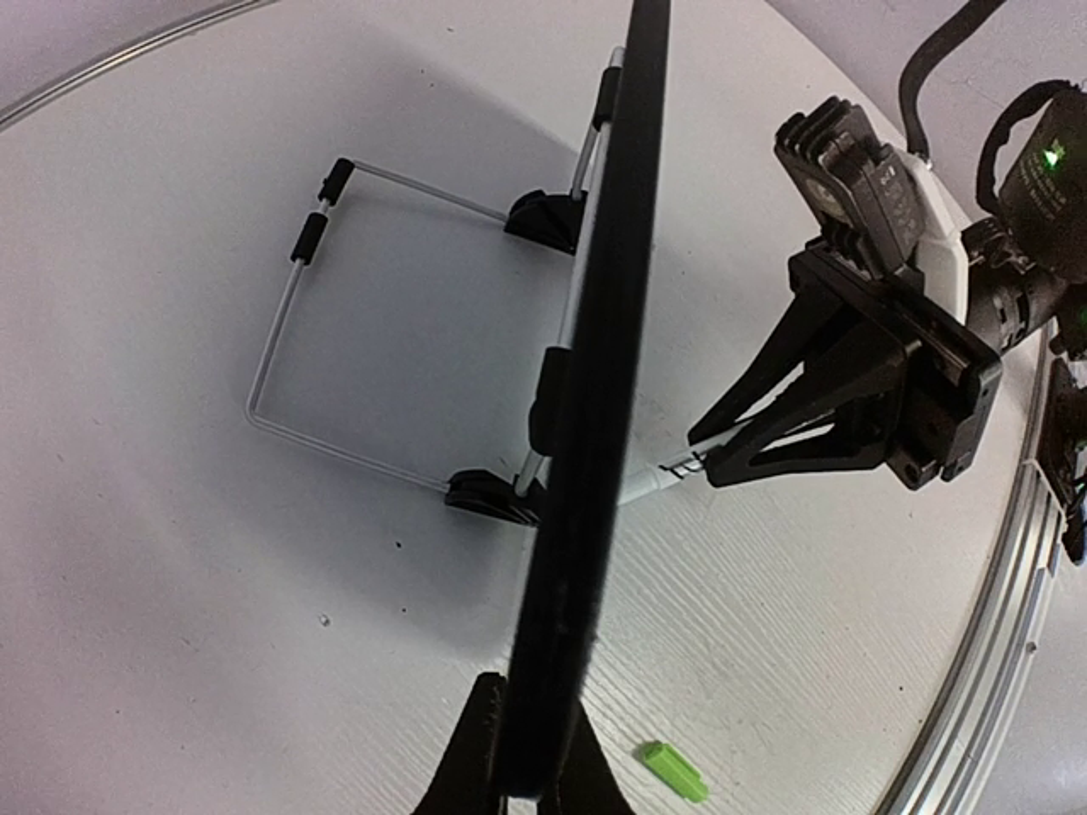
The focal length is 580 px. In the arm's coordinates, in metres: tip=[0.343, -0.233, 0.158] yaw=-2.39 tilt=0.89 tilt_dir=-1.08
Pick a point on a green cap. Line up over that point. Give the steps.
Green cap: at (658, 756)
Going straight down, the gripper lands at: (421, 653)
Error right in the picture ≈ 0.111 m
Error up in the picture ≈ -0.054 m
Picture right, in the arm's axes = (cos(yaw), sin(yaw)) = (cos(-2.39), sin(-2.39)) = (-0.731, -0.683)
Picture up, in the arm's axes = (-sin(yaw), cos(yaw)) = (0.683, -0.731)
Move = error right × picture right + error up × picture up = 0.111 × (-0.731, -0.683) + (-0.054) × (0.683, -0.731) = (-0.118, -0.036) m
New position = tip + move = (0.343, -0.233) + (-0.118, -0.036) = (0.225, -0.269) m
Distance to move = √((-0.118)² + (-0.036)²) = 0.123 m
Lined up before moving (within 0.02 m)? 0.123 ≥ 0.02, so no
